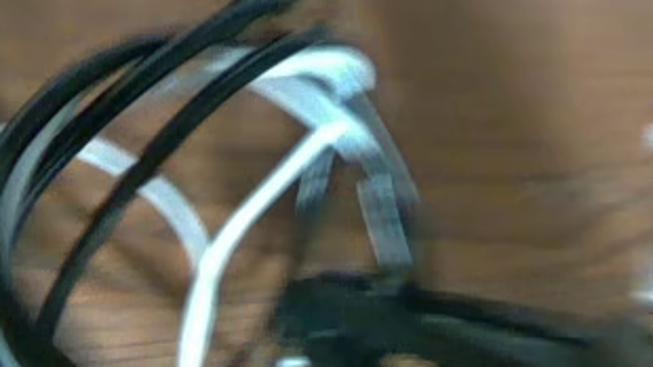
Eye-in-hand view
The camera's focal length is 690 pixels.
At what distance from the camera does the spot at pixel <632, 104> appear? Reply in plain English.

The spot at pixel <632, 104> sits 41.5 cm from the camera.

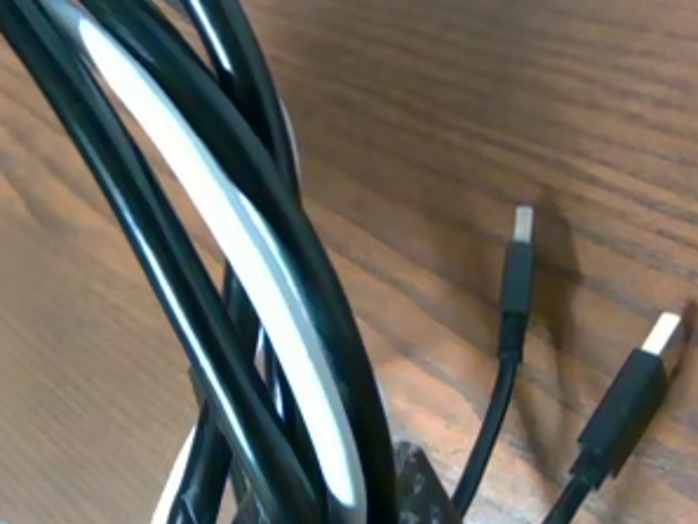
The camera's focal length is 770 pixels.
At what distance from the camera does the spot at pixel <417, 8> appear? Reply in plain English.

The spot at pixel <417, 8> sits 24.8 cm from the camera.

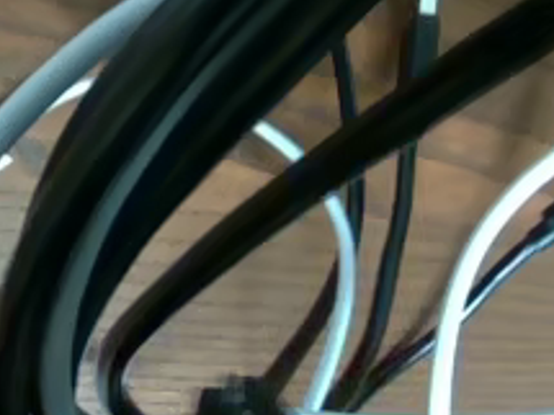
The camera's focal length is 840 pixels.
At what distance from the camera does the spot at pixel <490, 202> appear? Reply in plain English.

The spot at pixel <490, 202> sits 27.0 cm from the camera.

